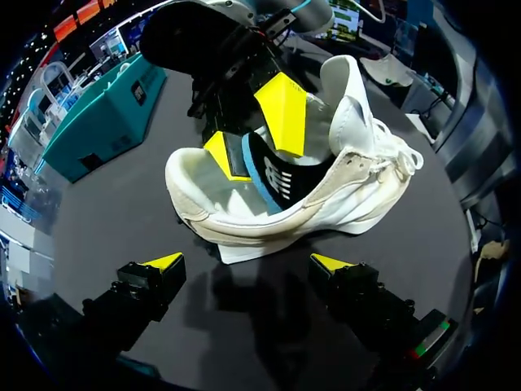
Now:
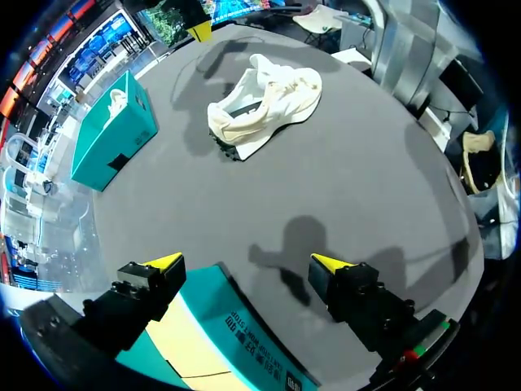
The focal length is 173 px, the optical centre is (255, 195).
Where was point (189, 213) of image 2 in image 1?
hidden
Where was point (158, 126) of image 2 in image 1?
[146, 135]
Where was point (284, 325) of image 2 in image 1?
out of view
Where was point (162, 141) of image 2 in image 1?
[141, 160]
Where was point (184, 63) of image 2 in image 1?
hidden
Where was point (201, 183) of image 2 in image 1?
hidden
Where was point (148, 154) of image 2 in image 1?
[119, 170]
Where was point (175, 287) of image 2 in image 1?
on the gripper
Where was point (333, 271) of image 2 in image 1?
on the gripper
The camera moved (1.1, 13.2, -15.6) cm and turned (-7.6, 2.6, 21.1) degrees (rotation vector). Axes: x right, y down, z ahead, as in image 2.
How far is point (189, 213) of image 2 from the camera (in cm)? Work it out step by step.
Match in image 1: hidden, so can't triangulate
Estimated depth: about 32.7 cm
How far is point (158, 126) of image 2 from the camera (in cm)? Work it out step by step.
Match in image 1: (146, 135)
Lens distortion: too large to triangulate
Estimated depth: about 42.7 cm
